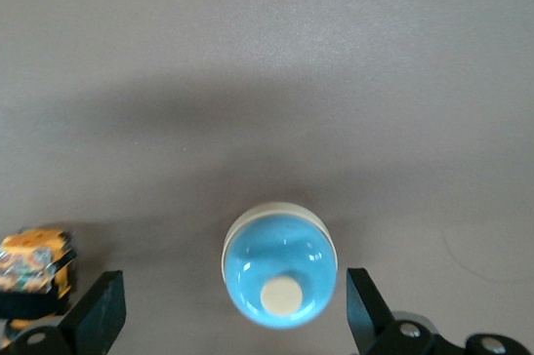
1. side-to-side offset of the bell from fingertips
21 mm right
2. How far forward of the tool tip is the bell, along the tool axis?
Around 18 mm
